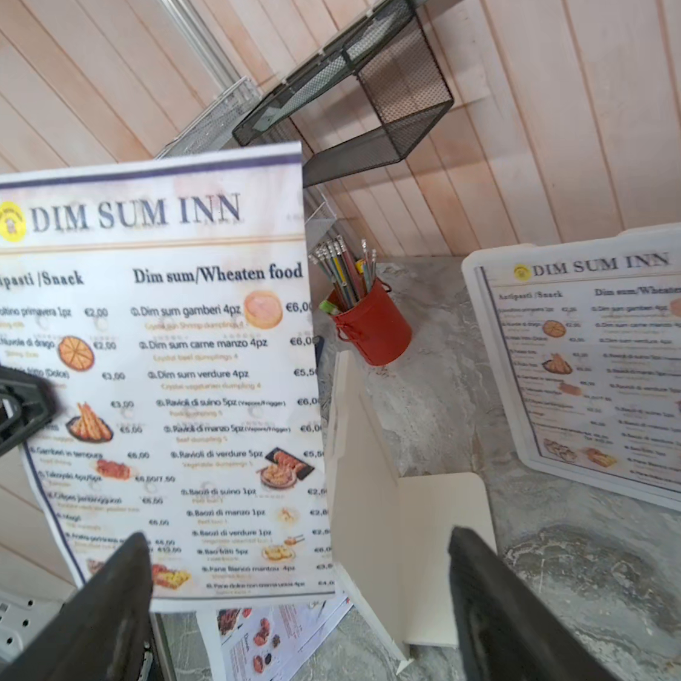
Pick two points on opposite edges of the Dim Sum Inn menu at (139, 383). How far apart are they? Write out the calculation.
True size: about 18.0 cm
Endpoints: (116, 165), (164, 610)
Apparent size = sqrt((164 - 116)^2 + (610 - 165)^2) = 448 px
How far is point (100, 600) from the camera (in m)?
0.073
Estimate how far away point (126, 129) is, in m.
0.762
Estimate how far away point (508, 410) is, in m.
0.397
